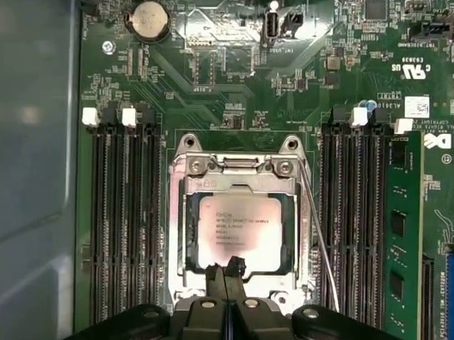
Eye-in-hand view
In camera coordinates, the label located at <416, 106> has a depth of 7 in.
